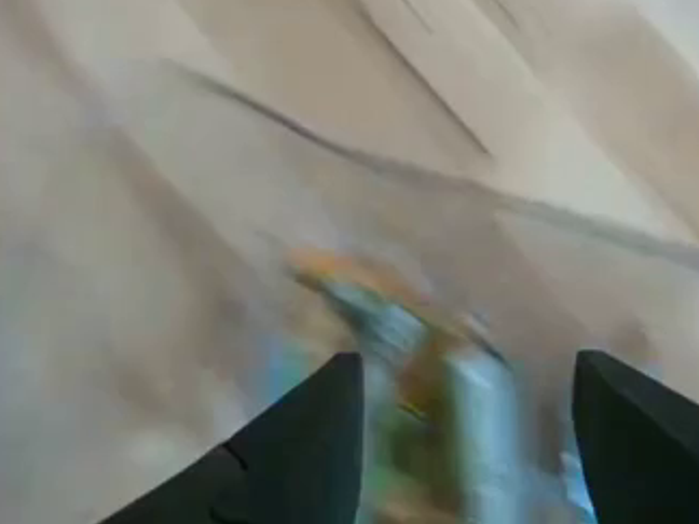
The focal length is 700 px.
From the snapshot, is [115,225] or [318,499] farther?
[115,225]

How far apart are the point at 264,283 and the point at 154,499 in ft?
0.61

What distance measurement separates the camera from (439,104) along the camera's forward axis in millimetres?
250

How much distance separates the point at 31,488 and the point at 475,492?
0.15 m

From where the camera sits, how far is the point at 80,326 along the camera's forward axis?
25.8 cm

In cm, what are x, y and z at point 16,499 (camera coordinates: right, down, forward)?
(-11.4, 8.2, 25.2)

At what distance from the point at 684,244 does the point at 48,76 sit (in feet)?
0.79

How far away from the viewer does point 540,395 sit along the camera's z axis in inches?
8.62

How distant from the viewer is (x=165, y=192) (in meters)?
0.26

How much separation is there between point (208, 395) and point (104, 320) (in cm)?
4.7

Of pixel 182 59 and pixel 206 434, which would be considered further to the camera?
pixel 182 59

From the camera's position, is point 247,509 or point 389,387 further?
point 389,387

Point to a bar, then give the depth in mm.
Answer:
(454, 449), 202 mm

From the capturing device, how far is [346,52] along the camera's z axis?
25.9 centimetres

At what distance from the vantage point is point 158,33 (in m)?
0.27

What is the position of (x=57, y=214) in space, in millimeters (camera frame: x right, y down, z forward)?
(-105, -17, 267)

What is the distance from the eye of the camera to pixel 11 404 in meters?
0.26

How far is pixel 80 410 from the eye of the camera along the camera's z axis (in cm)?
25.3
